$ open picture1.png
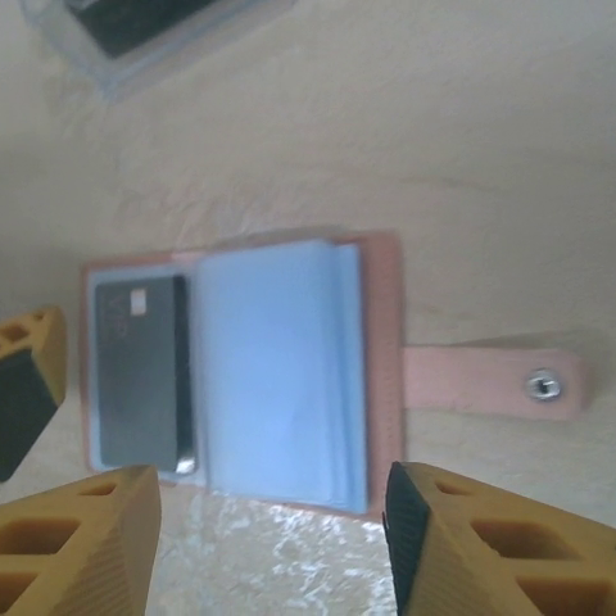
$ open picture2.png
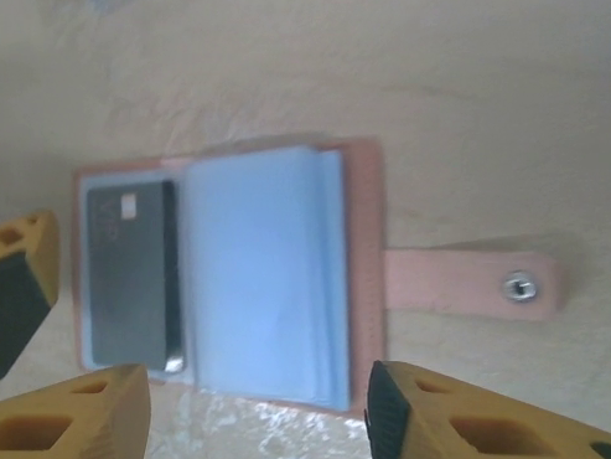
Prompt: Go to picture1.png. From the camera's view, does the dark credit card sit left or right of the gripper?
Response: Left

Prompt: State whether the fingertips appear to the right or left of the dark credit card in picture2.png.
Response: Right

